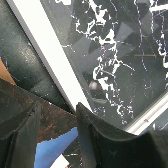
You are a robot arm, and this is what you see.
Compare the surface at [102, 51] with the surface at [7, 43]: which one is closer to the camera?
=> The surface at [7, 43]
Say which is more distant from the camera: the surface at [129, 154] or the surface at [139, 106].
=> The surface at [139, 106]
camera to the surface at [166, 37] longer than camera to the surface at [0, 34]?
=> Yes
